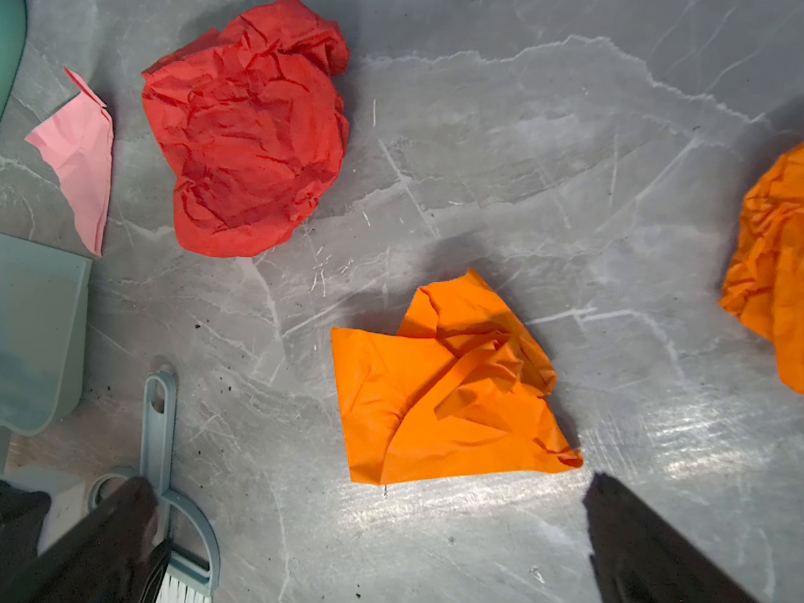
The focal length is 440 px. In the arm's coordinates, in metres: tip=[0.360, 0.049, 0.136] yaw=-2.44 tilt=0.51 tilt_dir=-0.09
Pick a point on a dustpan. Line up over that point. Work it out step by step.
Dustpan: at (21, 283)
Where the gripper would land: (455, 340)
Offset right in the image ≈ -0.310 m
Offset up in the image ≈ 0.002 m
Image right, in the arm's axes = (cos(yaw), sin(yaw)) = (cos(-2.44), sin(-2.44)) = (-0.764, -0.645)
Image up, in the arm's axes = (-sin(yaw), cos(yaw)) = (0.645, -0.764)
Move = offset right * image right + offset up * image up = -0.310 * (-0.764, -0.645) + 0.002 * (0.645, -0.764) = (0.238, 0.198) m
Goal = tip + move = (0.360, 0.049) + (0.238, 0.198) = (0.598, 0.247) m
Length of the move = sqrt(0.238^2 + 0.198^2) = 0.310 m
Already lined up (within 0.02 m)? 0.310 >= 0.02, so no
